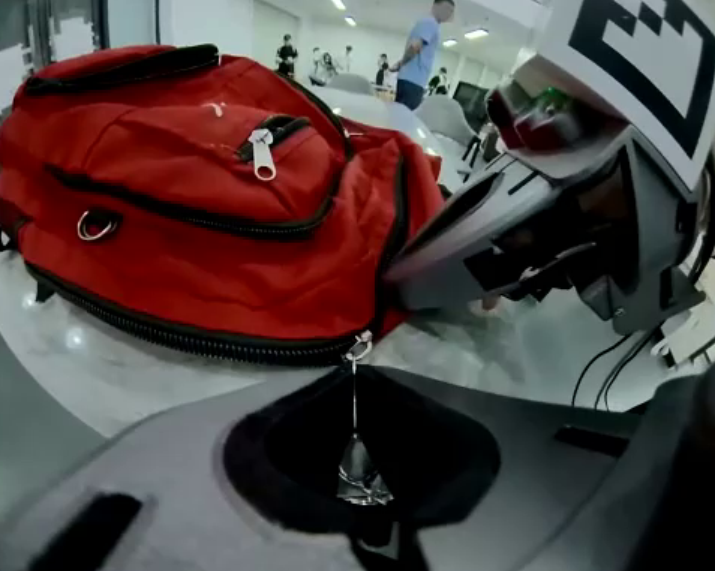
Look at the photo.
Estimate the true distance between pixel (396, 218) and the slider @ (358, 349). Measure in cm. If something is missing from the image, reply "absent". ~10.8 cm
